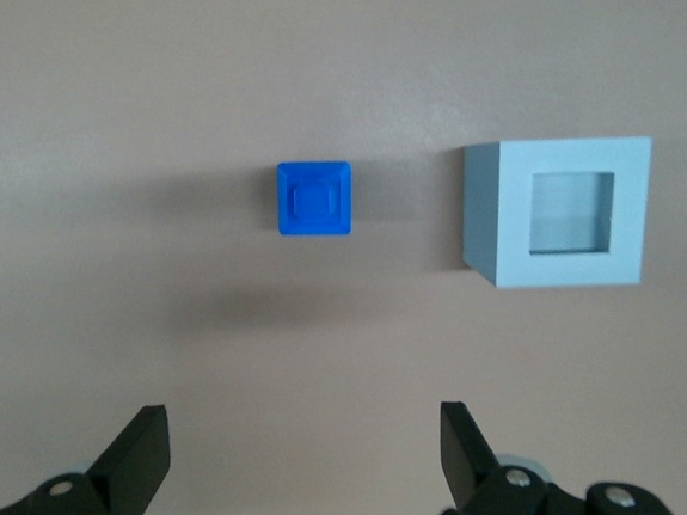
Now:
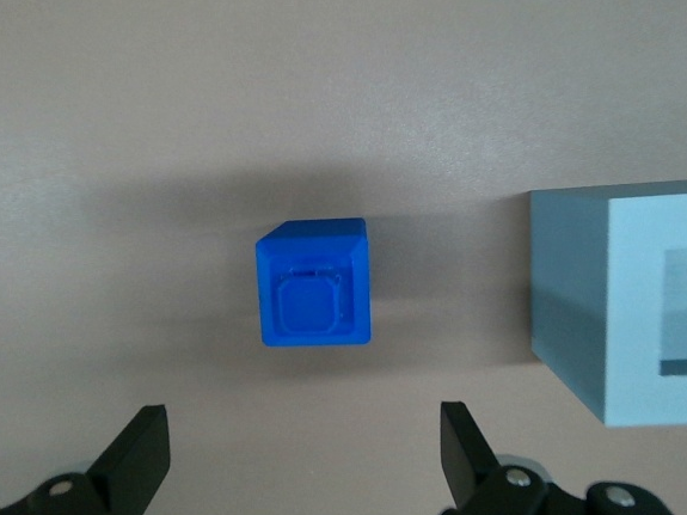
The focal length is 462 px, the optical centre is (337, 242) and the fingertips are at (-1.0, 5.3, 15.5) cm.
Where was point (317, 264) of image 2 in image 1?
[318, 178]
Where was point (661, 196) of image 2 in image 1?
[531, 140]
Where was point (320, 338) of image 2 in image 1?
[318, 228]
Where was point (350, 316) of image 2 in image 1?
[338, 213]
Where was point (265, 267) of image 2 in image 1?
[284, 179]
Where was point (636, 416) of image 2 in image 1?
[515, 280]
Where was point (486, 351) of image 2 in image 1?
[431, 261]
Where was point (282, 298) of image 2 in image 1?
[295, 195]
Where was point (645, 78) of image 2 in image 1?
[544, 70]
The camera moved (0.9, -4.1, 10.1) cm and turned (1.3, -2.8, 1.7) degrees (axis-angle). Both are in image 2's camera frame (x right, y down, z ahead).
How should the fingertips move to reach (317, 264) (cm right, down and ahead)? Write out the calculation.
Same point in image 1: (318, 178)
Lens distortion: small
Without the rotation = (318, 178) rotated by (-1.3, 2.8, -1.7) degrees = (339, 189)
Shift in y = 189 − 264 = -75 px
Pixels from centre = 189 − 242 = -53 px
Depth = (focal length × move down − pixels from centre × move ahead) ÷ shift = (462 × (-4.1) − (-53) × 10.1) ÷ (-75) = (-1894.2 − (-535.3)) ÷ (-75) = -1358.9 ÷ (-75) = 18.1 cm
Right of the camera = (x − centre x) × depth ÷ focal length = (317 − 337) × 18.1 ÷ 462 = -0.8 cm
Down from the camera = (y − centre y) × depth ÷ focal length = (264 − 242) × 18.1 ÷ 462 = 0.9 cm
From the fingertips = (right, down, depth) − fingertips = (-0.8, 0.9, 18.1) − (-1.0, 5.3, 15.5) = (0.2, -4.4, 2.6) cm
Between the fingers? no
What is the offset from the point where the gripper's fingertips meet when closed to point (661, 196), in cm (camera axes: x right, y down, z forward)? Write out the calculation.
Same point in image 1: (531, 140)
Lens distortion: small
Without the rotation = (531, 140) rotated by (-1.3, 2.8, -1.7) degrees = (554, 143)
Shift in x = 554 − 661 = -107 px
Pixels from centre = 554 − 337 = 217 px
Depth = (focal length × move right − pixels from centre × move ahead) ÷ shift = (462 × 0.9 − 217 × 10.1) ÷ (-107) = (415.8 − 2191.7) ÷ (-107) = -1775.9 ÷ (-107) = 16.6 cm
Right of the camera = (x − centre x) × depth ÷ focal length = (661 − 337) × 16.6 ÷ 462 = 11.6 cm
Down from the camera = (y − centre y) × depth ÷ focal length = (196 − 242) × 16.6 ÷ 462 = -1.7 cm
From the fingertips = (right, down, depth) − fingertips = (11.6, -1.7, 16.6) − (-1.0, 5.3, 15.5) = (12.6, -7.0, 1.1) cm
Between the fingers? no
